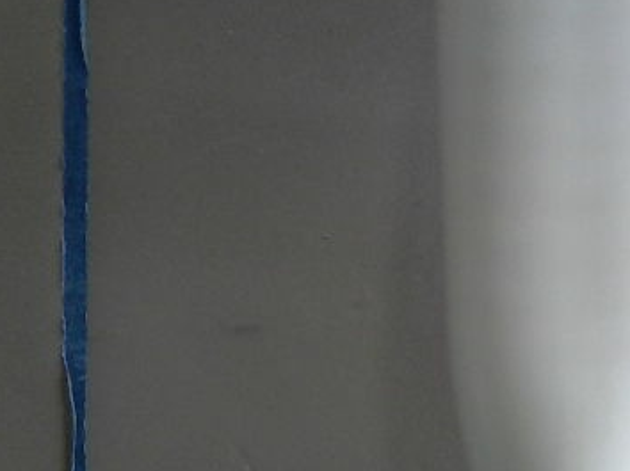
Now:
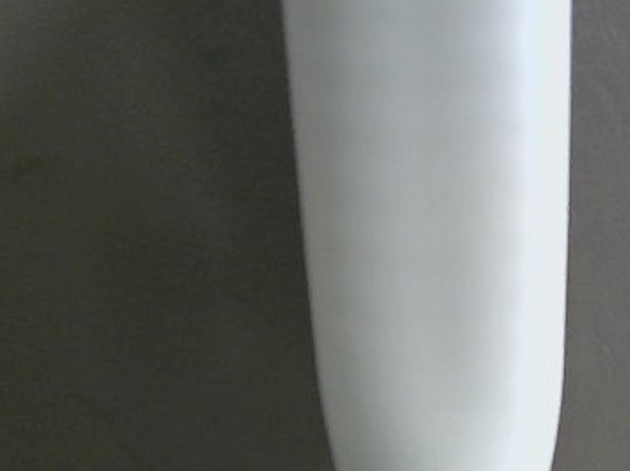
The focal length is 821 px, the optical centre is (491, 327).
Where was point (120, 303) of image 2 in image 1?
[270, 412]
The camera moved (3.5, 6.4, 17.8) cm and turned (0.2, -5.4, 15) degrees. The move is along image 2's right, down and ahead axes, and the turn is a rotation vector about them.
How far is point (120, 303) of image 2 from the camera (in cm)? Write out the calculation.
Same point in image 1: (270, 412)
Lens distortion: small
With the camera's turn undone = (270, 412) rotated by (-0.2, 5.4, -15) degrees = (379, 457)
Parallax in x = 379 - 120 = 259 px
Pixels from centre = 379 - 491 = -112 px
Depth = (focal length * move right - pixels from centre * move ahead) / parallax = (821 * 3.5 - (-112) * 17.8) / 259 = (2873.5 - (-1993.6)) / 259 = 4867.1 / 259 = 18.8 cm
